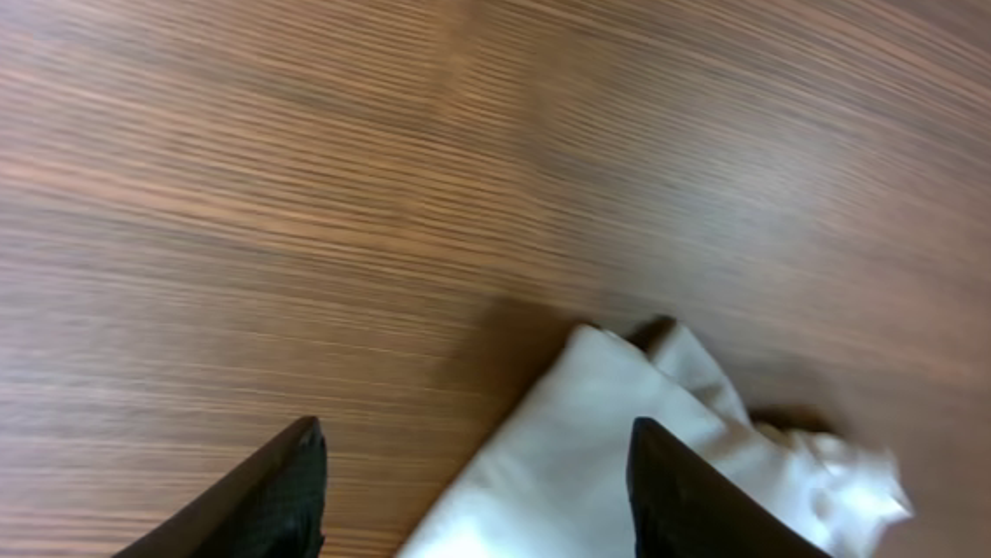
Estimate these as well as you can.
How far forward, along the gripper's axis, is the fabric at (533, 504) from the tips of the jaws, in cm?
~9.4 centimetres
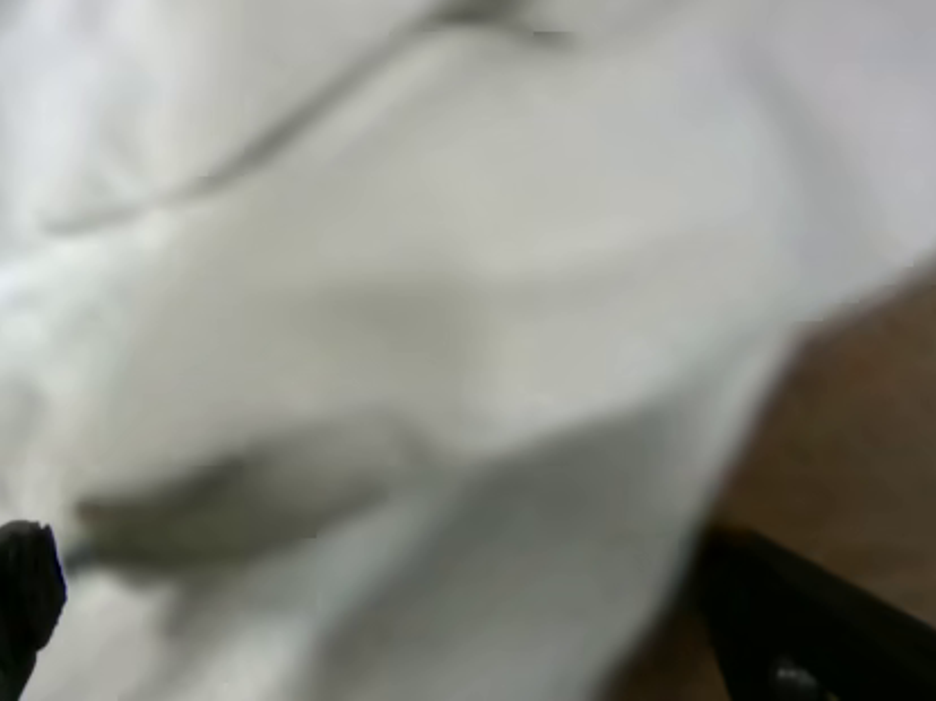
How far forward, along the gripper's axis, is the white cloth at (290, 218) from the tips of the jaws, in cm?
~3.8 centimetres
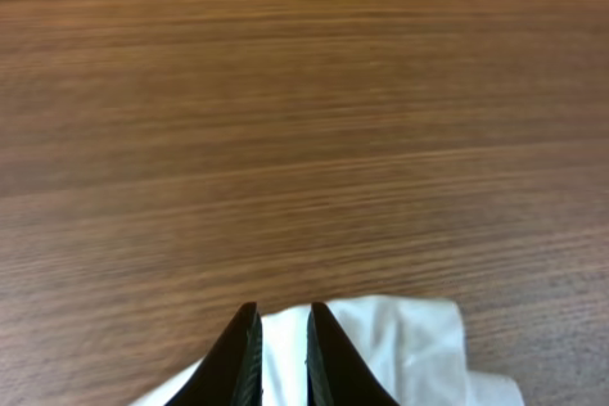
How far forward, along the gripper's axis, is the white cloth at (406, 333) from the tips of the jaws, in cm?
~4.3 centimetres
